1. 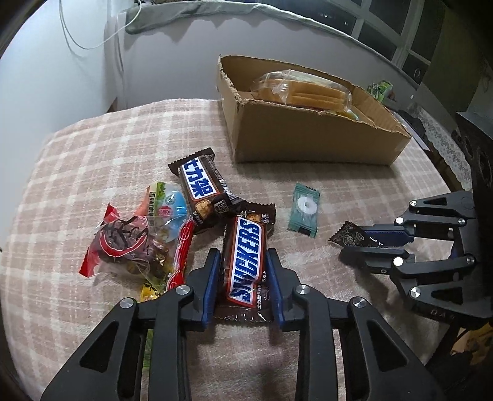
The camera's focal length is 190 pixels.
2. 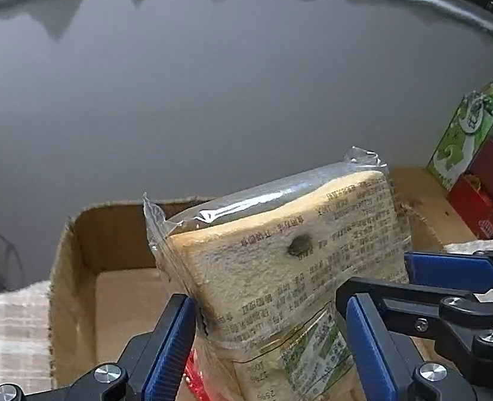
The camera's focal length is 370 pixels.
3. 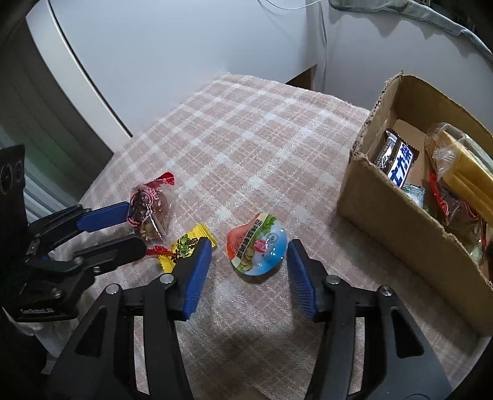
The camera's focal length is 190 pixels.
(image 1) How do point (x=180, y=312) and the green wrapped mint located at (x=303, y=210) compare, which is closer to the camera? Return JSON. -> {"estimate": "point (x=180, y=312)"}
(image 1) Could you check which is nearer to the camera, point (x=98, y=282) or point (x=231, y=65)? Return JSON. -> {"estimate": "point (x=98, y=282)"}
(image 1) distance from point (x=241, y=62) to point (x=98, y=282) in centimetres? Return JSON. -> {"estimate_cm": 29.9}
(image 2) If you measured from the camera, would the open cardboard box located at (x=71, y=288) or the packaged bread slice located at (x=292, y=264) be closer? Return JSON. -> {"estimate": "packaged bread slice"}
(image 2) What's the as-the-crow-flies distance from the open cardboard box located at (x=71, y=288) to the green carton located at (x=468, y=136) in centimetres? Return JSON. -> {"estimate_cm": 87.9}
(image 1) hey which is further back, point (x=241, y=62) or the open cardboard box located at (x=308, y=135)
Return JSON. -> {"estimate": "point (x=241, y=62)"}
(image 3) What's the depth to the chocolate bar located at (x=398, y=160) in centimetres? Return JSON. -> {"estimate_cm": 10.7}
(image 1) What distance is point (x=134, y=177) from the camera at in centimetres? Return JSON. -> {"estimate_cm": 14.9}
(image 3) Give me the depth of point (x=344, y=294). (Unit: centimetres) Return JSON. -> {"estimate_cm": 6.3}
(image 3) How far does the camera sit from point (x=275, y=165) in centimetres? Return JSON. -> {"estimate_cm": 16.5}
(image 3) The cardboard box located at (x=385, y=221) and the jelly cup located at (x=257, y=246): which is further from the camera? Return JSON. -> {"estimate": "jelly cup"}
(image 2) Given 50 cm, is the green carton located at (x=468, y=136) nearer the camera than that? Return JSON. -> {"estimate": false}
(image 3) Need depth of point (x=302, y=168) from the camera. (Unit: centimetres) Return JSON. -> {"estimate_cm": 15.7}
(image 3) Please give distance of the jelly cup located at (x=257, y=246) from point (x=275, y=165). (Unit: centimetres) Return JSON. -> {"estimate_cm": 7.9}
